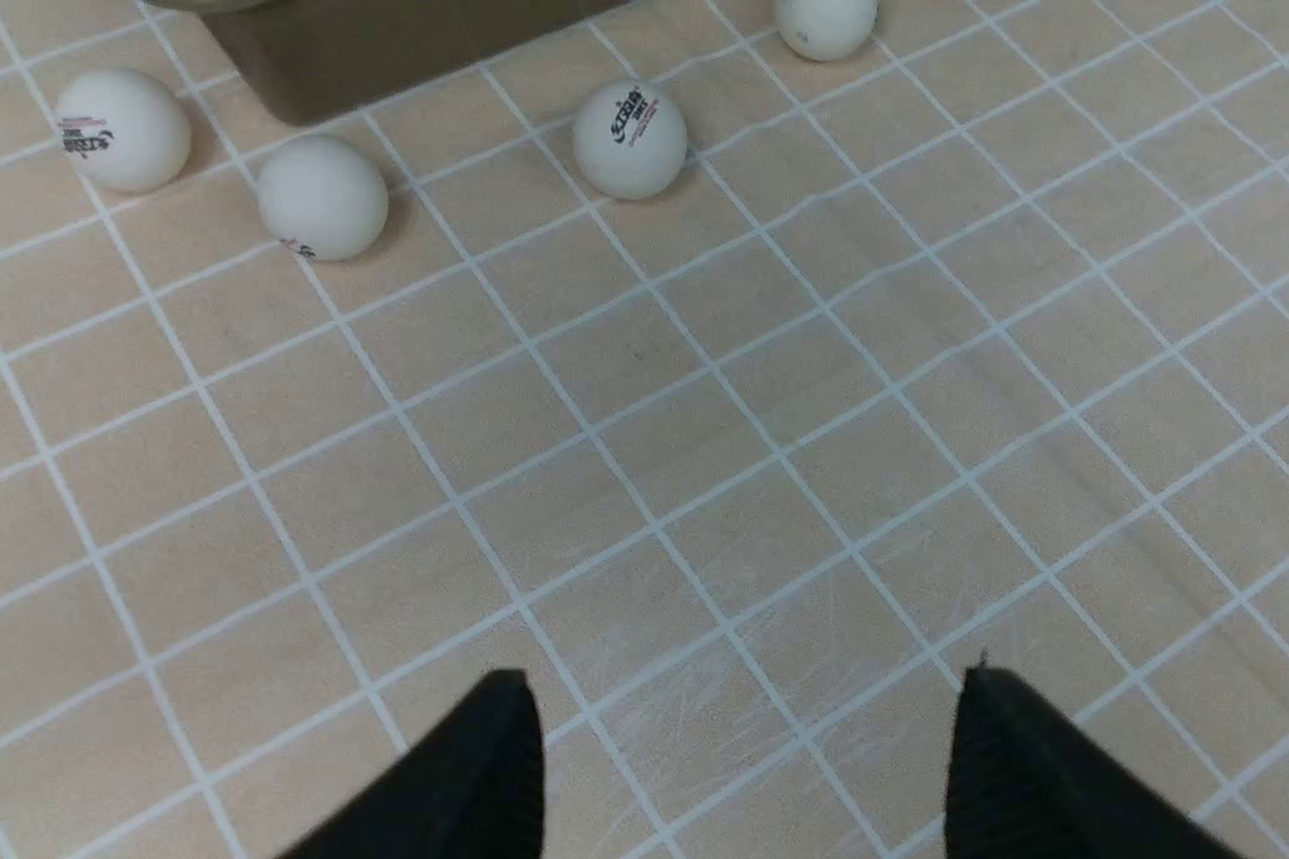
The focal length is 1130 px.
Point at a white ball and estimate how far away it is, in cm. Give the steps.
Pixel: (121, 114)
Edges: (123, 70), (123, 191)
Size in pixels = 191 - 70 = 121 px
Actual size ≈ 3.8 cm
Distance from the camera = focal length * actual size / size in pixels = 1130 * 3.8 / 121 = 35.5 cm
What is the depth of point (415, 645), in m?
0.33
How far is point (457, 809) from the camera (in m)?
0.09
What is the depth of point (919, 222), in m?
0.42
